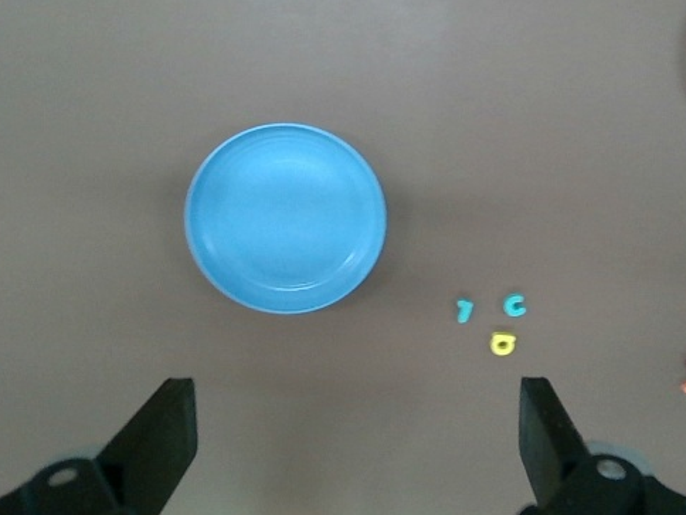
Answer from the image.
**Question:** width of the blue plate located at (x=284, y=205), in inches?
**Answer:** 7.9 inches

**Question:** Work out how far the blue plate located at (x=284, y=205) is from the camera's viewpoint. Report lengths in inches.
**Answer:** 22.4 inches

